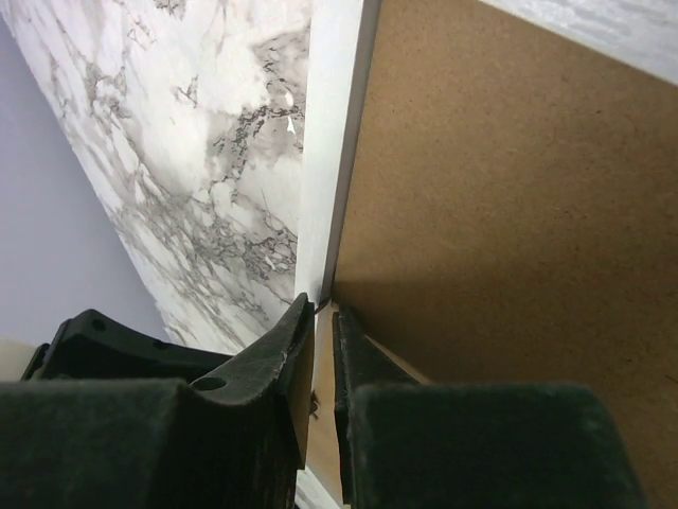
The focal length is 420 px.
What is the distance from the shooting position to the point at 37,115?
534mm

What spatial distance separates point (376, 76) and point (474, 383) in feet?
0.265

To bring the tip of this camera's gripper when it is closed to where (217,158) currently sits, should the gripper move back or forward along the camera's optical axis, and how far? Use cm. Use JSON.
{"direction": "forward", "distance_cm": 5.1}

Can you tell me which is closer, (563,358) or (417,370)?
(563,358)

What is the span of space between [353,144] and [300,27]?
4.1 cm

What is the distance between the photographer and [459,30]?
71mm

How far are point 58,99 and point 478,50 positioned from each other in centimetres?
51.8

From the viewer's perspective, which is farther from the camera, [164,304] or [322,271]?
[164,304]

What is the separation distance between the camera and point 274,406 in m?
0.076

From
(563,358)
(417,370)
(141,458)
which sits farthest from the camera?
(417,370)

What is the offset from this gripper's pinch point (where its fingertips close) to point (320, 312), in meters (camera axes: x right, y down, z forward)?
(-0.003, 0.001, 0.010)

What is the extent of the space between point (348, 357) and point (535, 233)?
0.154ft

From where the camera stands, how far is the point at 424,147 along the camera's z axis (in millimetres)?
88

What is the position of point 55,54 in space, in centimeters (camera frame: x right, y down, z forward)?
(-25.0, -17.7, 35.7)

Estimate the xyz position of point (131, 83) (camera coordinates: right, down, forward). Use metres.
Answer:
(-0.124, -0.103, 0.242)

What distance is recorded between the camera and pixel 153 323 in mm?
687

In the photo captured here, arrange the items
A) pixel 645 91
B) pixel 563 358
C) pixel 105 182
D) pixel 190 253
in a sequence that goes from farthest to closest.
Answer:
pixel 105 182
pixel 190 253
pixel 563 358
pixel 645 91

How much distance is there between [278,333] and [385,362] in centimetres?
3.3

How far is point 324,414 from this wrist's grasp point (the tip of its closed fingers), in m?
0.096

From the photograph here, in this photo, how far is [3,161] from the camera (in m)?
0.525

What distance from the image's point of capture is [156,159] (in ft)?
0.910

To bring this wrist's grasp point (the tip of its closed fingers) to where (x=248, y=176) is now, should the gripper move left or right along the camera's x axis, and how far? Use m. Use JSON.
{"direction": "left", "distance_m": 0.036}

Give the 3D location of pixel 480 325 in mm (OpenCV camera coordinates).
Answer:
(33, 16, 99)

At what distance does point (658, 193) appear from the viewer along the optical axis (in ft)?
0.199

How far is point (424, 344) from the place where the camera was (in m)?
0.120

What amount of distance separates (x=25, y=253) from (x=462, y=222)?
0.658m
